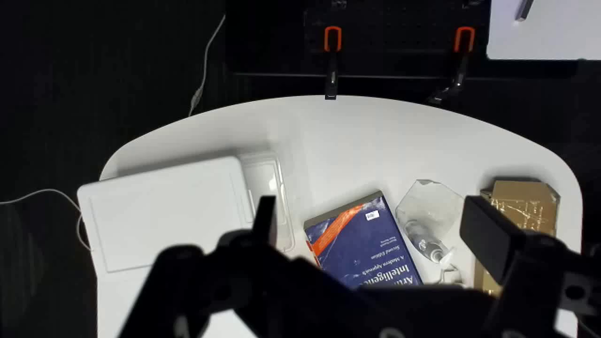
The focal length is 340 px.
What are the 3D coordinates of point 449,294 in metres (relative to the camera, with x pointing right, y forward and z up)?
(0.040, 0.094, -0.034)

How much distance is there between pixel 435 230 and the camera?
0.756 meters

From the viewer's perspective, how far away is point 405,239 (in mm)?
755

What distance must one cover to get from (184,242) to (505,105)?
1444mm

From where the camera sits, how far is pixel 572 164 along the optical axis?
1.502m

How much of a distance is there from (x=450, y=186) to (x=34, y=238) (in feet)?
6.200

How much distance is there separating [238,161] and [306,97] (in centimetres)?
21.3

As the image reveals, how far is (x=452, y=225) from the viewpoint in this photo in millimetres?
753

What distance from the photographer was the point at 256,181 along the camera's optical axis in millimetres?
755

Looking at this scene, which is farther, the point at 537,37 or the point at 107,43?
the point at 107,43

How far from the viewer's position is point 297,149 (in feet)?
2.453

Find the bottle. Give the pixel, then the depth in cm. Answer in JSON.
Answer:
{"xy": [423, 240], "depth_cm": 66.8}

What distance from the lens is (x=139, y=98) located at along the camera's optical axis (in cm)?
157.1

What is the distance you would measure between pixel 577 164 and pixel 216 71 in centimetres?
163.1

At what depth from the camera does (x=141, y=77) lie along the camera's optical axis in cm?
155.9

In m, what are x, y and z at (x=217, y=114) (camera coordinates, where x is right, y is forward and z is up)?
(-0.189, 0.758, 0.123)

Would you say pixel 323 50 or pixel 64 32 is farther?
pixel 64 32

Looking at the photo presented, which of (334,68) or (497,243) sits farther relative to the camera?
(334,68)
